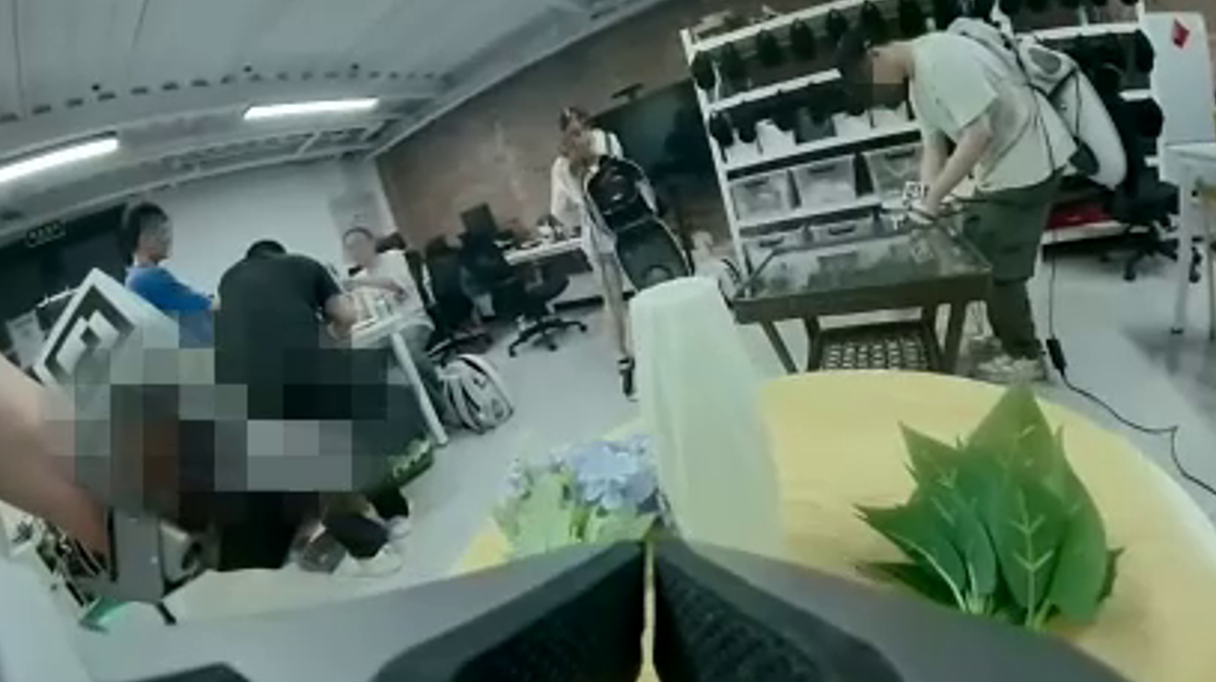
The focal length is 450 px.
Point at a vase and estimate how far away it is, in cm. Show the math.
Pixel: (701, 424)
Opposite edges: (644, 430), (761, 411)
Span in the image = √((761 - 644)² + (430 - 411)²) = 119 px
Real span ≈ 6.5 cm
Distance = focal length · real span / span in the image = 450 · 6.5 / 119 = 24.6 cm
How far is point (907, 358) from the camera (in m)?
1.261
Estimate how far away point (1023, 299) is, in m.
1.371
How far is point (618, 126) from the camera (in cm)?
350.2
